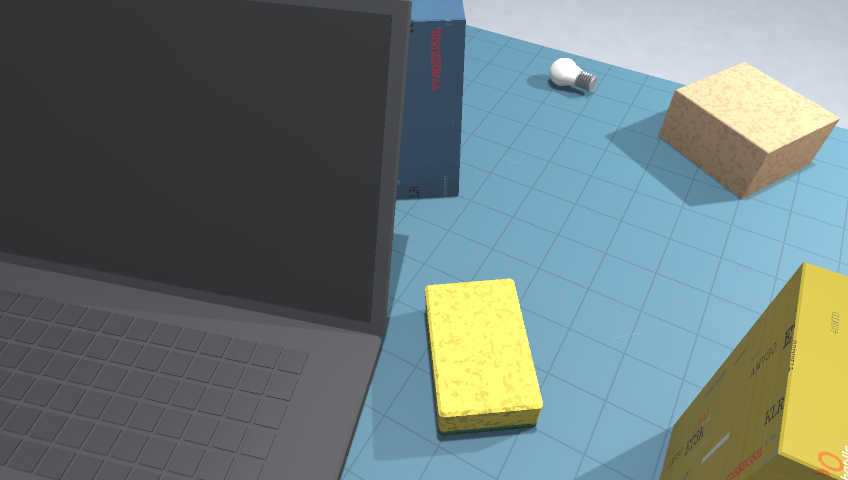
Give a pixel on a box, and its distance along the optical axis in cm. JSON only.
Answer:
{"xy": [745, 128], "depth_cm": 46.8}

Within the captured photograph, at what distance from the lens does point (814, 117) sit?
0.476 meters

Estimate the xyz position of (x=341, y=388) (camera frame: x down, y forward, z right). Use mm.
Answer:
(97, 368, -54)

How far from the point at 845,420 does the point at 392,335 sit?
27.3 centimetres

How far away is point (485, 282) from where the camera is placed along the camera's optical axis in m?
0.397

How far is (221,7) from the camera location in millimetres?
338

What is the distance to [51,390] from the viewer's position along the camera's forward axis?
0.369 metres

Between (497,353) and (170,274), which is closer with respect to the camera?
(497,353)

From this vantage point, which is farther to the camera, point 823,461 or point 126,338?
point 126,338

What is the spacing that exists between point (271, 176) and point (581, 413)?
0.831 ft

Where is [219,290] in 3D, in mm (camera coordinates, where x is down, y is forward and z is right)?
(36, 407, -147)

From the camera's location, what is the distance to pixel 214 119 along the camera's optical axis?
36.3 centimetres

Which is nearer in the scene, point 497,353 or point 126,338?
point 497,353

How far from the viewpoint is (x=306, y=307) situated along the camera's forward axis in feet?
1.301

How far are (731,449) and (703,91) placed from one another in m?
0.370

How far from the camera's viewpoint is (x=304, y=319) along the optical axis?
1.315 ft

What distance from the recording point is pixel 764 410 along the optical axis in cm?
20.9

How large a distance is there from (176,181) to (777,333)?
357 mm

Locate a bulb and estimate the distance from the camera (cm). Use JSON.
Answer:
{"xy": [571, 75], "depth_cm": 58.0}
